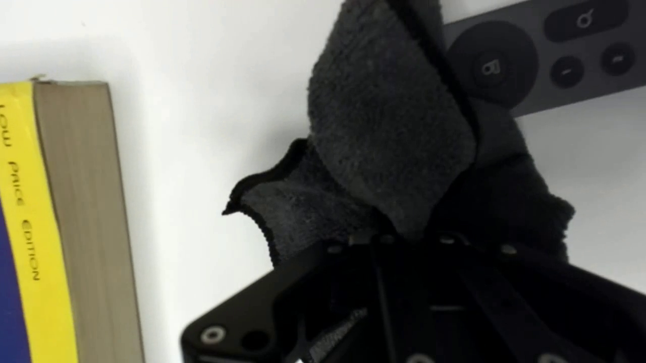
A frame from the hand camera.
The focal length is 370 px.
So how far away from us is the point at (379, 81) in this picture in m? Answer in a sentence.
=> It's 0.133 m away.
Which is closer to where the photo was taken from, the point at (150, 136) or the point at (512, 43)? Answer in a sentence.
=> That's the point at (512, 43).
Depth to the dark remote located at (492, 65), please. Give it in m. Tell me briefly.
=> Maybe 0.154 m.
How far is the point at (514, 28) from me, looking through this camera in m? Answer in a sentence.
=> I'd say 0.150 m.
Along the viewing direction, how far away is the point at (601, 248) in m? Answer in a sentence.
=> It's about 0.172 m away.
From where this photo was taken, how far away is the point at (64, 242) in m? Tell me briefly.
=> 0.157 m from the camera.
